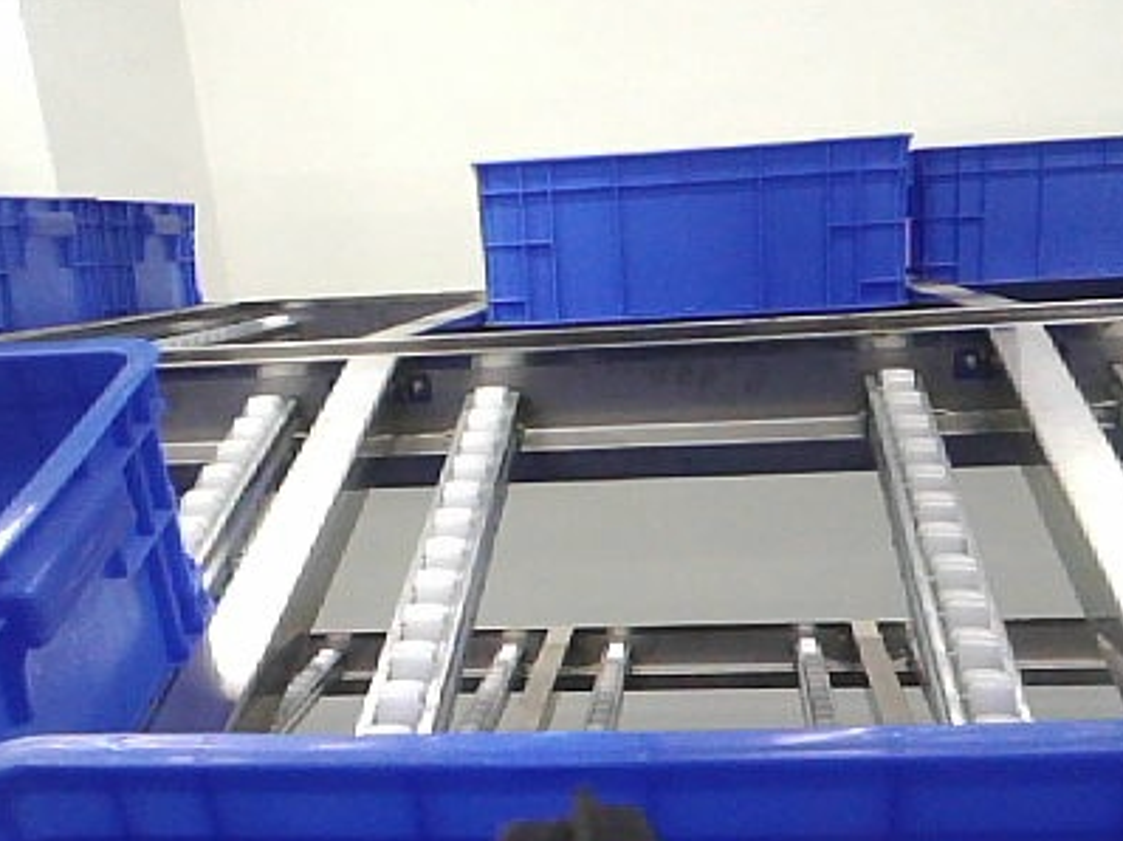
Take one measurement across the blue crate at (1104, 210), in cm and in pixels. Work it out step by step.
True size ≈ 16.8 cm
Edge pixels: (1101, 139), (1108, 277)
Size in pixels = sqrt((1108 - 1101)^2 + (277 - 139)^2) = 138 px
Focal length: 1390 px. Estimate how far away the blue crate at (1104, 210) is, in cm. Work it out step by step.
Depth = focal length * true size / size in pixels = 1390 * 16.8 / 138 = 169.2 cm
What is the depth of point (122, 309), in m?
1.81
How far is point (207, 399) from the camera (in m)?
1.10
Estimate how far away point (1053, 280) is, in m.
1.74
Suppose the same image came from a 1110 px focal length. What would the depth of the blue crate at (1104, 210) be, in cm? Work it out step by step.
Depth = focal length * true size / size in pixels = 1110 * 16.8 / 138 = 135.1 cm
